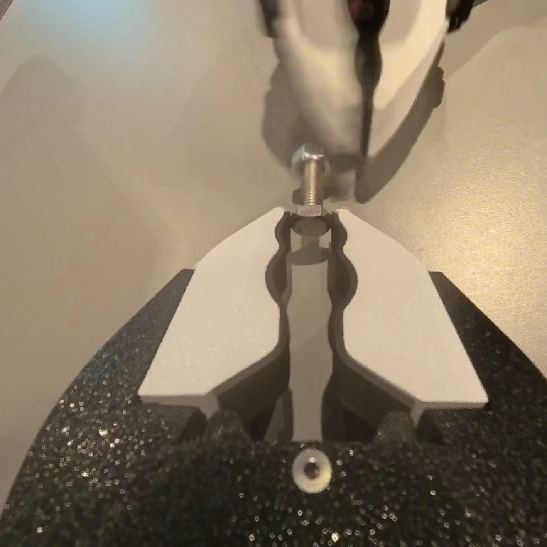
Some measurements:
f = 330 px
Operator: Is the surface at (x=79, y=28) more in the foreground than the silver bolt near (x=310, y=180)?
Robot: nope
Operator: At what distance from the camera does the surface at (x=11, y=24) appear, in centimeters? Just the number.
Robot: 33.2
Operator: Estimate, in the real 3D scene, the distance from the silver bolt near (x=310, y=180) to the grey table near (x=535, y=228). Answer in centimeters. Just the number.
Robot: 9.8
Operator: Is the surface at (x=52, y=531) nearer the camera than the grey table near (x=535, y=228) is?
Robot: yep
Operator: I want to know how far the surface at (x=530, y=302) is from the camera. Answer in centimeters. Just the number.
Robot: 12.3
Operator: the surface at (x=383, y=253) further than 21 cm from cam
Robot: nope
